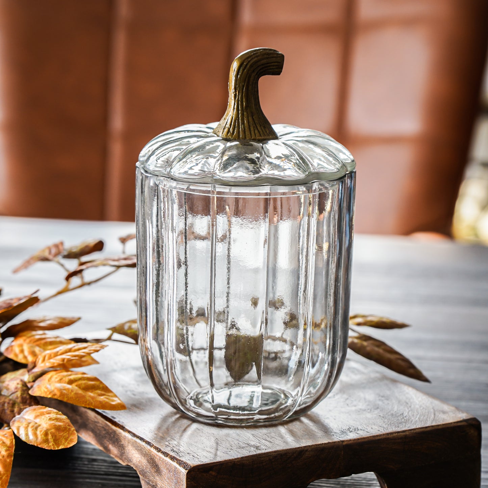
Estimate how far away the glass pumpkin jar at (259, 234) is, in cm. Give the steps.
Opposite edges: (248, 49), (248, 424)
Physical size ~ 24.2 cm
Size in the image = 424 - 49 = 375 px
Focal length ~ 1490 px
Depth = focal length * physical size / size in the image = 1490 * 24.2 / 375 = 96.2 cm
